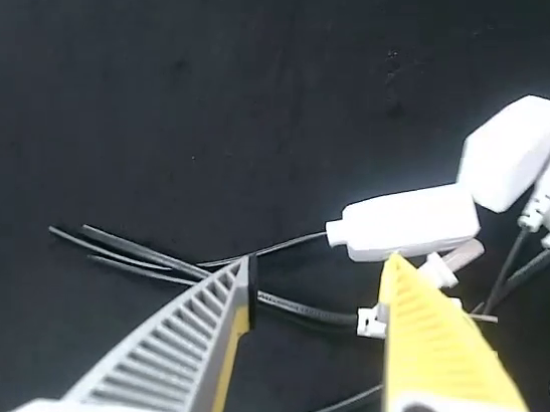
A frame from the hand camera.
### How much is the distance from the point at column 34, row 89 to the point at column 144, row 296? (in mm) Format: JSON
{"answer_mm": 122}

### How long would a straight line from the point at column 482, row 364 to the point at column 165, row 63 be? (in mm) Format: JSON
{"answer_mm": 201}

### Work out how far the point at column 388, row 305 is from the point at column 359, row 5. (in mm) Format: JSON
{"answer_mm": 177}

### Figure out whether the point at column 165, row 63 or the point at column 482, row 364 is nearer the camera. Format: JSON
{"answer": "point at column 482, row 364"}

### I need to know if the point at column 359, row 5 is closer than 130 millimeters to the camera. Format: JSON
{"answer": false}

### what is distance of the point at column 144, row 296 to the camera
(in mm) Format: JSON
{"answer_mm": 201}

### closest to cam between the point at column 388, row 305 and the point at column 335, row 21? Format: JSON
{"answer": "point at column 388, row 305"}

